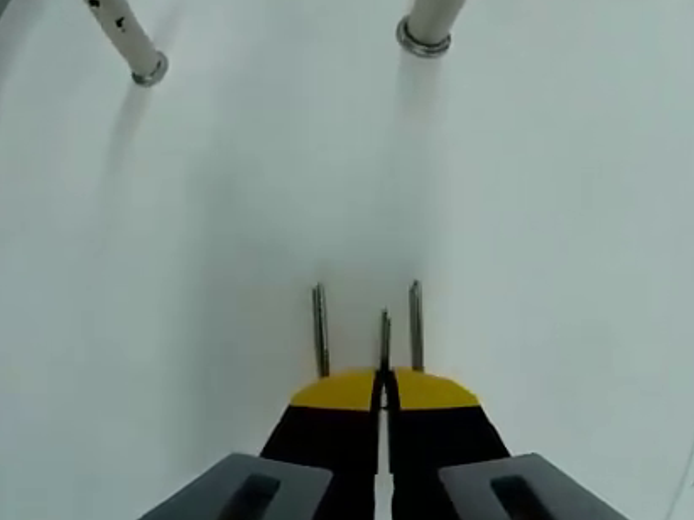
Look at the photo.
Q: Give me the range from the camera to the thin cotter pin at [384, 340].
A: 5.4 in
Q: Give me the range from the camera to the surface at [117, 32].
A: 3.7 in
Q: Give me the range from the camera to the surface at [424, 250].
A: 5.5 in
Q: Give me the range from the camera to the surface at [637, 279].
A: 5.9 in
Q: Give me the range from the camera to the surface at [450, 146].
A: 5.6 in
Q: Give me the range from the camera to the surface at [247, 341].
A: 5.2 in
